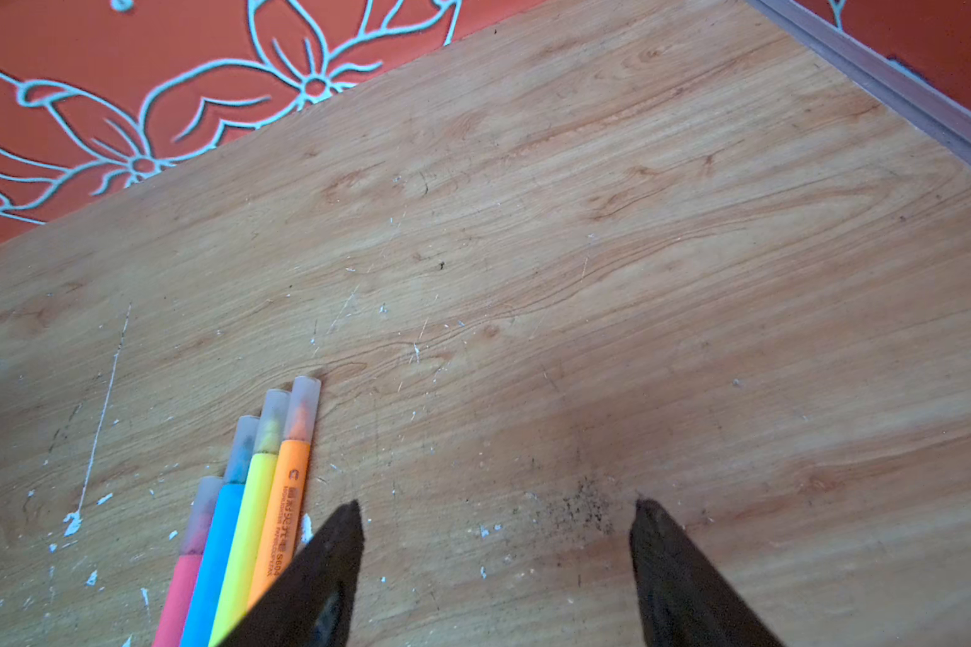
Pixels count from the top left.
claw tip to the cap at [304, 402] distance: 188mm
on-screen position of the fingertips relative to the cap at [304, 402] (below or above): below
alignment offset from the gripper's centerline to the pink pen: left 150mm / down 140mm
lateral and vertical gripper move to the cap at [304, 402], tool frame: left 110mm / down 81mm
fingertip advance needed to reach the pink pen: 42mm
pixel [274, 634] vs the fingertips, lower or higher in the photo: lower
